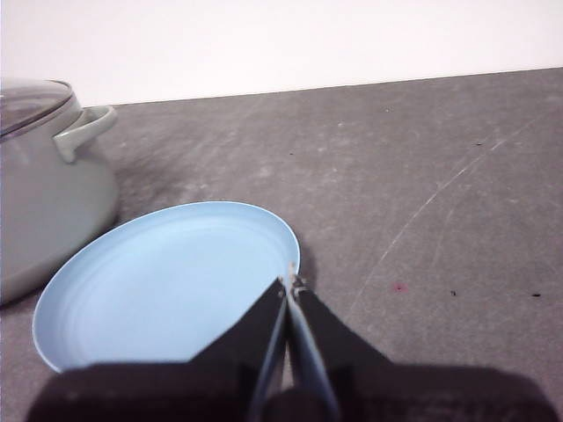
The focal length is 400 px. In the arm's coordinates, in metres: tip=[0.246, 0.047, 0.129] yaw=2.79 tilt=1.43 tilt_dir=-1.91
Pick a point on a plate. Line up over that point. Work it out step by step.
Plate: pixel (168, 281)
Where the gripper would land: below the image
Offset right in the image ≈ -0.109 m
Offset up in the image ≈ 0.152 m
Image right, in the arm's axes = (cos(yaw), sin(yaw)) = (cos(2.79), sin(2.79)) = (-0.939, 0.344)
Image up, in the arm's axes = (-sin(yaw), cos(yaw)) = (-0.344, -0.939)
Move = offset right × image right + offset up × image up = -0.109 × (-0.939, 0.344) + 0.152 × (-0.344, -0.939) = (0.050, -0.180) m
New position = tip + move = (0.246, 0.047) + (0.050, -0.180) = (0.296, -0.133) m
Length of the move = √(0.050² + (-0.180)²) = 0.187 m
Lined up already (within 0.02 m)? 0.187 ≥ 0.02, so no
